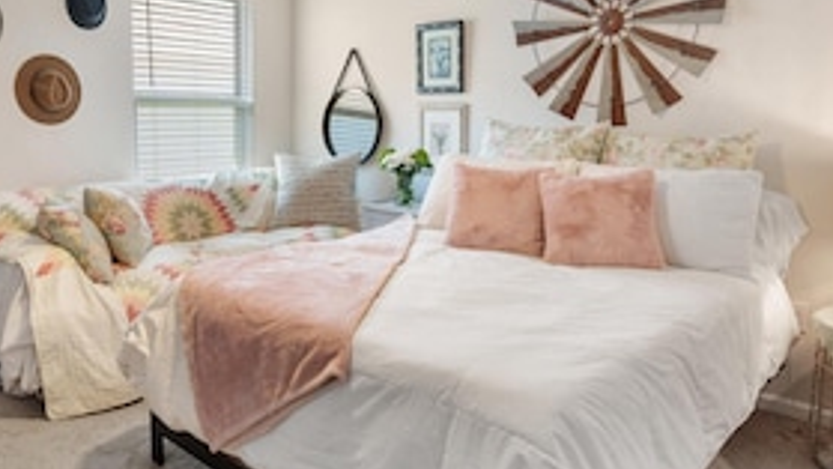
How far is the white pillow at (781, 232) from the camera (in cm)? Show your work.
Edges: (787, 194), (776, 274)
Real span ≈ 31.5 cm
Apparent span = √((787 − 776)² + (274 − 194)²) = 81 px
Focal length ≈ 680 px
Distance = focal length × real span / apparent span = 680 × 31.5 / 81 = 264.4 cm
